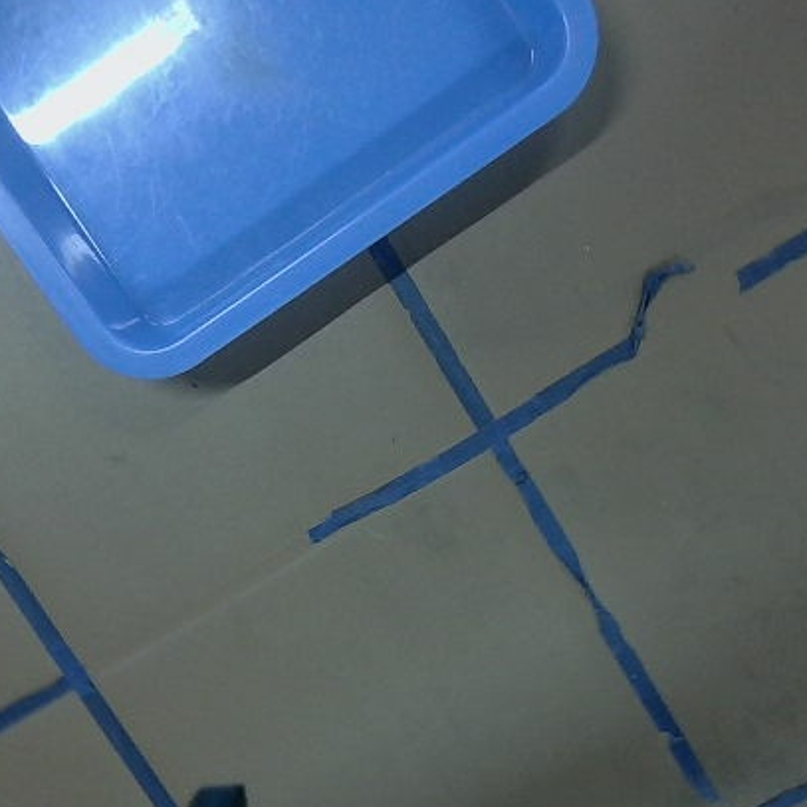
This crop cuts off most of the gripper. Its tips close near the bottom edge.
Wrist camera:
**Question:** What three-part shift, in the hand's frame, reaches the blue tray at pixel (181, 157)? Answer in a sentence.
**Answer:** I'd say 140 millimeters left, 172 millimeters up and 286 millimeters forward.

